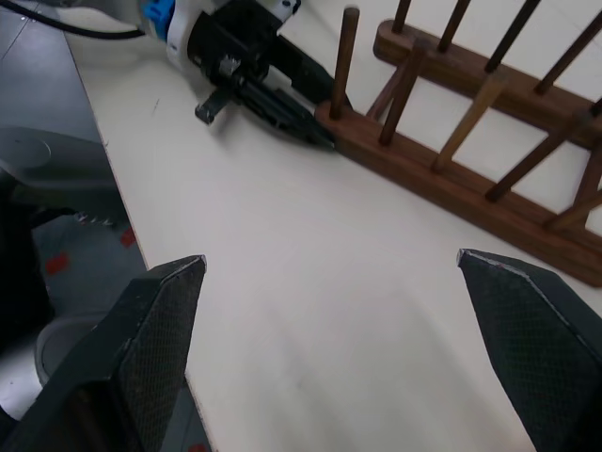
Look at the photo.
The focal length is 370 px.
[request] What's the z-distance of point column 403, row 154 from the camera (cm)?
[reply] 23.6cm.
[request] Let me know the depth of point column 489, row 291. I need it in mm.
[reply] 88mm.
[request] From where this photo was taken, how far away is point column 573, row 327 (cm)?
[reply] 6.3cm.
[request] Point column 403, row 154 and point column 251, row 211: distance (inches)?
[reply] 4.1in.
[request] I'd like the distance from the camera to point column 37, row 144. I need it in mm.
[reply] 416mm.
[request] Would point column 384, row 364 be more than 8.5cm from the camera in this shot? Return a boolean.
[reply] True
